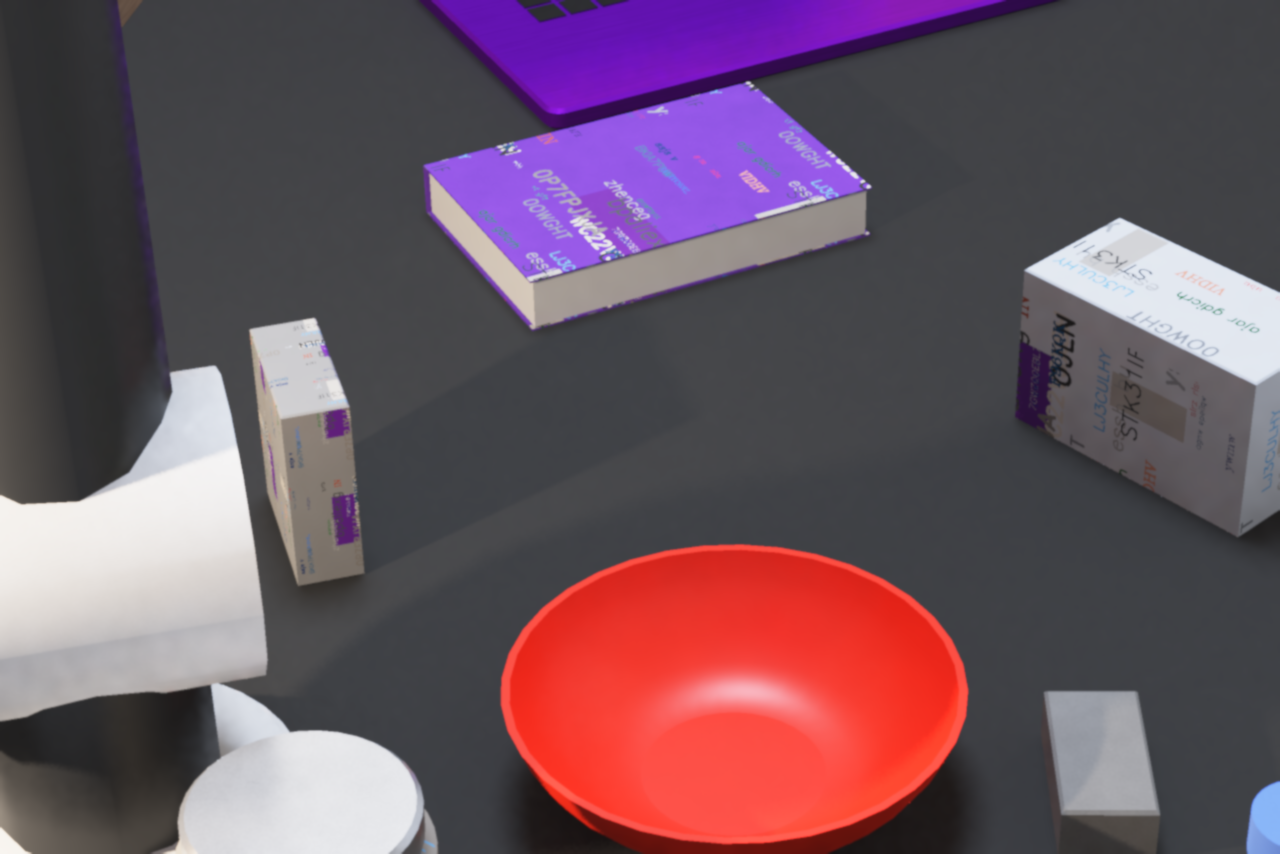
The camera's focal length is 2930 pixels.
Question: Estimate the camera's range to the spot at pixel 221,562.
Answer: About 0.936 metres.

Question: Distance, the block located at 1099,773 to the book located at 644,203?
Answer: approx 0.436 metres

Question: The box located at 307,451 — depth?
Answer: Its depth is about 1.153 metres.

Question: Ranking the block located at 1099,773 and the spot at pixel 875,2 by distance from the camera, which comes out farther?
Answer: The spot at pixel 875,2, I'd say.

